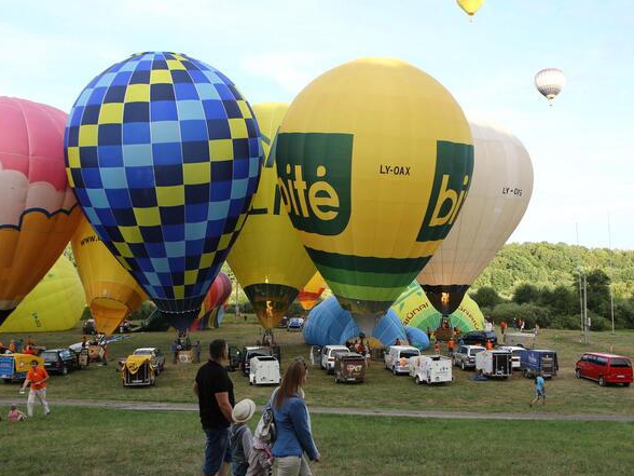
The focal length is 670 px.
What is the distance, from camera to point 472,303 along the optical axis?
3998 cm

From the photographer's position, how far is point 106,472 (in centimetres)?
1075

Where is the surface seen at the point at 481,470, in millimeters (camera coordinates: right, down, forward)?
(2601, 3665, 10556)

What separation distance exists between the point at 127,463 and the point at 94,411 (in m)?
7.29

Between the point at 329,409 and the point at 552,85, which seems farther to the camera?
the point at 552,85

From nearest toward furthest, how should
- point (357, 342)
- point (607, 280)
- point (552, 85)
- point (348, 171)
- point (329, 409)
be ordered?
point (329, 409) < point (348, 171) < point (357, 342) < point (552, 85) < point (607, 280)

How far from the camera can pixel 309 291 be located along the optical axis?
46.4 metres

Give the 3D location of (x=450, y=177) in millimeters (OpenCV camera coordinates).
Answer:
(4725, -2143, 23654)

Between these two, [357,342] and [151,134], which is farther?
[357,342]

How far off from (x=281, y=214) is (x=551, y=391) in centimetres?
1278

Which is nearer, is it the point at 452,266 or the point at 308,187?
the point at 308,187

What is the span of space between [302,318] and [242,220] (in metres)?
29.5

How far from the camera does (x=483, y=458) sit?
11494 mm

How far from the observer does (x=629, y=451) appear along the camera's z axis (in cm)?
1244

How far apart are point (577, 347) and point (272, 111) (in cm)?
2204

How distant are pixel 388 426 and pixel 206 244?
11.8 meters

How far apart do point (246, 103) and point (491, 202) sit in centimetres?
1269

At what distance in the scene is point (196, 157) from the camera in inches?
927

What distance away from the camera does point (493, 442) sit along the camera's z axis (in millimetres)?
13543

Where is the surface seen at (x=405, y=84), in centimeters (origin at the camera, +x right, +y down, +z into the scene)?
(315, -542, 2366)

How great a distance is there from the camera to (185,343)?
3081 centimetres

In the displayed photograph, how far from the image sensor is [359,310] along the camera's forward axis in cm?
2446

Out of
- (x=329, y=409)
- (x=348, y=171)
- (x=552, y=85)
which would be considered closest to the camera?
(x=329, y=409)
